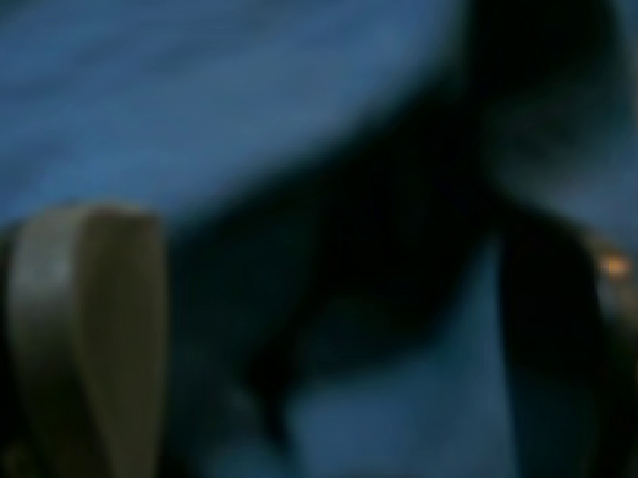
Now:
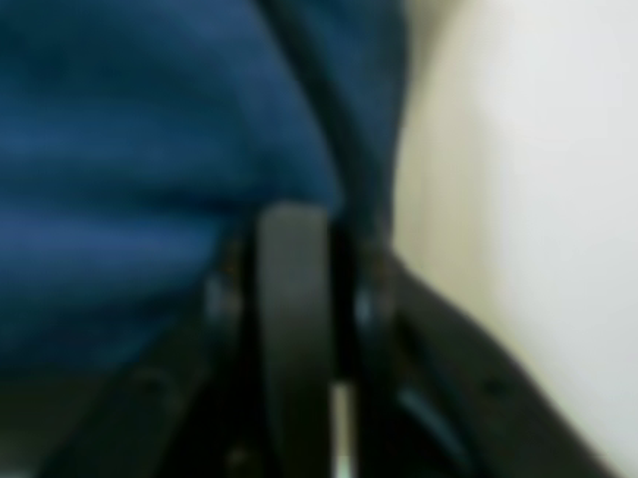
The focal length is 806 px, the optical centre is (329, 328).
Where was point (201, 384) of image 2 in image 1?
on the gripper
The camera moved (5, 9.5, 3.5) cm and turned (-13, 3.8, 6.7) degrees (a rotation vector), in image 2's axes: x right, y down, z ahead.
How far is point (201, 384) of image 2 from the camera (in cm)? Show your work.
Same point in image 1: it moves with the camera, so can't triangulate
Depth: about 8.6 cm
